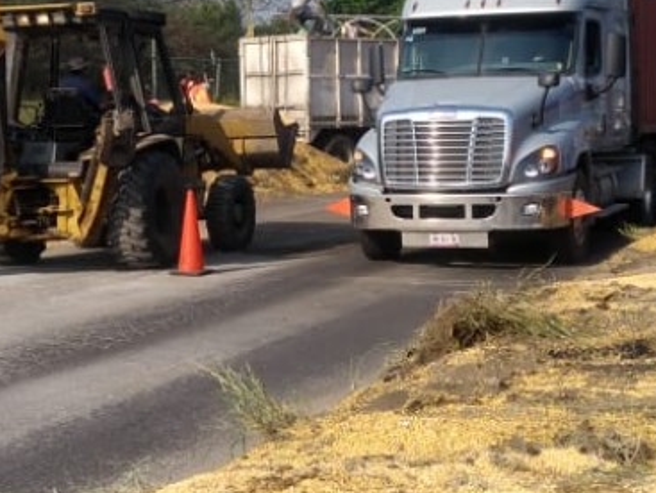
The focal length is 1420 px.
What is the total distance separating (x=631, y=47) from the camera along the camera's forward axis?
16.5 m

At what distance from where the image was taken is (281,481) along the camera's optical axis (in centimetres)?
538

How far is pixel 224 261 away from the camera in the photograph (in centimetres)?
1530

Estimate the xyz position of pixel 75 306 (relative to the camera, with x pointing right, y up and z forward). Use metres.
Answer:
(-2.12, -0.50, 11.96)

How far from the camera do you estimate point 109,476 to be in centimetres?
674

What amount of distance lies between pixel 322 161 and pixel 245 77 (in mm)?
2230

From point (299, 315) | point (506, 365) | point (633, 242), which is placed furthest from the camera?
point (633, 242)

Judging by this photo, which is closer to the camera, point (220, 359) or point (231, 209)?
point (220, 359)

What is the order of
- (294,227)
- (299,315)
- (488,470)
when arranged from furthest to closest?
(294,227), (299,315), (488,470)

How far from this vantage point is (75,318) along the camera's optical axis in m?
11.3

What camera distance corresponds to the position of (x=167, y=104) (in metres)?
15.5

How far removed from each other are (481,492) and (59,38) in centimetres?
1033

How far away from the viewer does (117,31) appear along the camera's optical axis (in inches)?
558

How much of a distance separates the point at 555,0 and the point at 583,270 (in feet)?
9.70

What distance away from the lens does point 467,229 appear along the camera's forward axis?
1384cm

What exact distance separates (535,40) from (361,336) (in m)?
5.49

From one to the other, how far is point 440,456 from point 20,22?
956cm

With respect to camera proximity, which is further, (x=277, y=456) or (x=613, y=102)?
(x=613, y=102)

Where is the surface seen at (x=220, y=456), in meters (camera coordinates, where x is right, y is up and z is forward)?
(-0.54, -1.05, 7.09)

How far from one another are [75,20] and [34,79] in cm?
110

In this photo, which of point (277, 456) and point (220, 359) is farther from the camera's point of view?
point (220, 359)

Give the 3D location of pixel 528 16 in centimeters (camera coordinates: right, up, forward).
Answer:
(211, 242, 1492)

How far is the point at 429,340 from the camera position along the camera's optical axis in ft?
27.5
